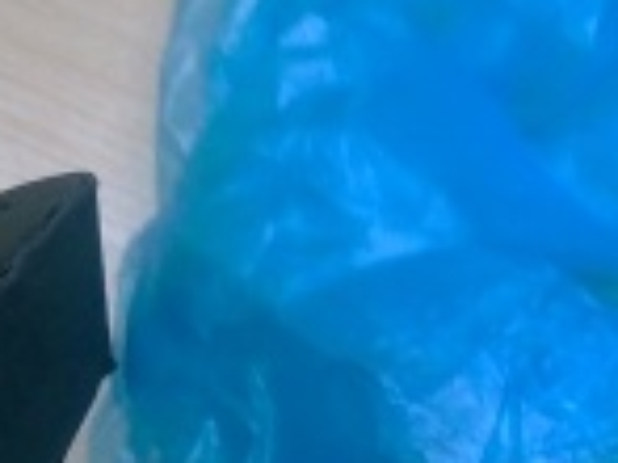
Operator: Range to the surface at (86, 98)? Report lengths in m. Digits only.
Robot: 0.154
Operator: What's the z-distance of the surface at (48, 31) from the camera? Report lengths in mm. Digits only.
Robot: 161
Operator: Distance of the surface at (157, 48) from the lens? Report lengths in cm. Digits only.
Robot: 15.8
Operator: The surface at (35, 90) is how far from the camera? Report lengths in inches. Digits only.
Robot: 6.1
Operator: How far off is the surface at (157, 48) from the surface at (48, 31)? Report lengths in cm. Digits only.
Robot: 2.0
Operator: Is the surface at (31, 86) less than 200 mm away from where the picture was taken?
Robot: yes
